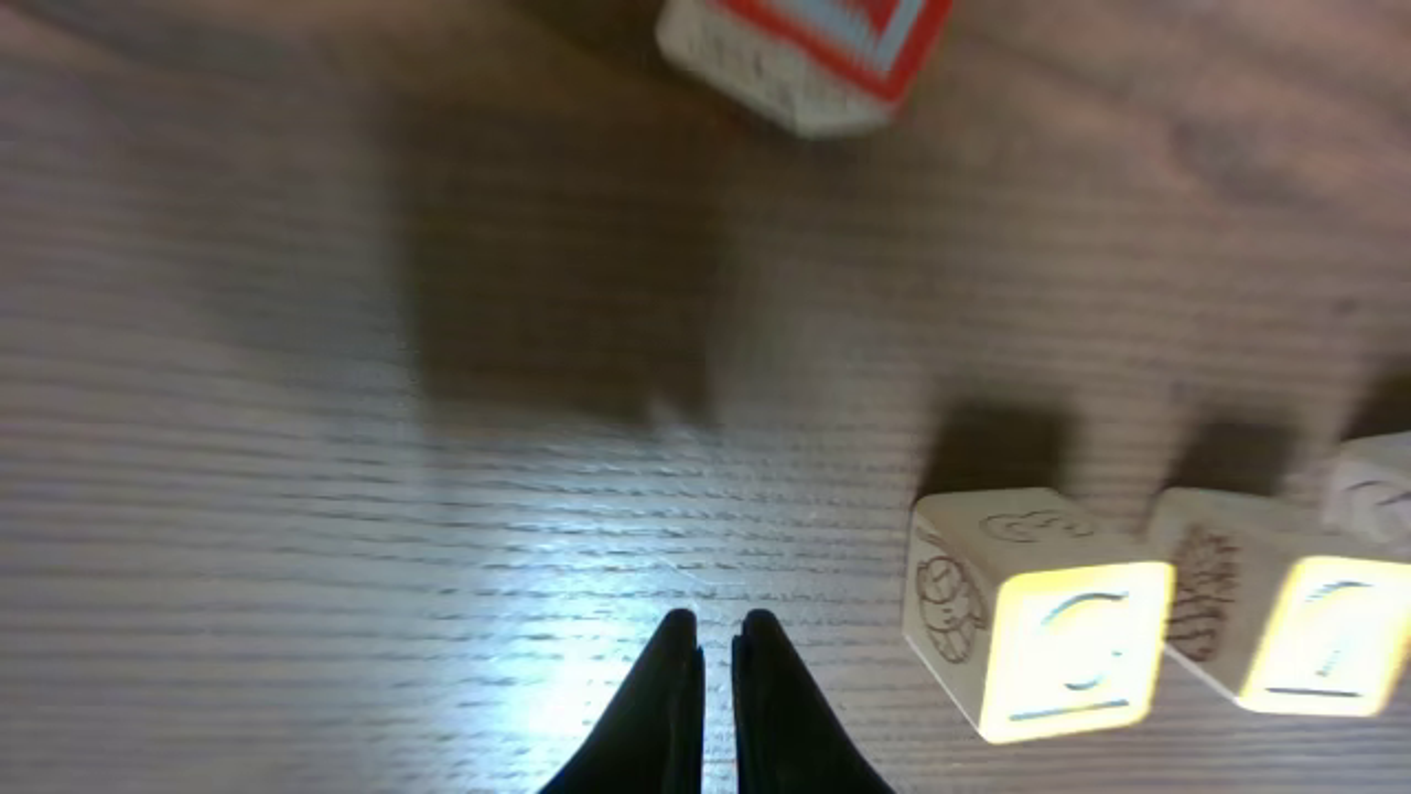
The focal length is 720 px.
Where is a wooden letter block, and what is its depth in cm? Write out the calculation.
Position in the image: (1037, 587)
Endpoints: (905, 616), (1165, 616)
Size in pixels = 1165 − 905 = 260 px
Actual size ≈ 4.2 cm
Depth = focal length × actual size ÷ size in pixels = 720 × 4.2 ÷ 260 = 11.6 cm
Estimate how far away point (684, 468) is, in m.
0.124
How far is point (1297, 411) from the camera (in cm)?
14.6
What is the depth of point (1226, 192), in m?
0.130
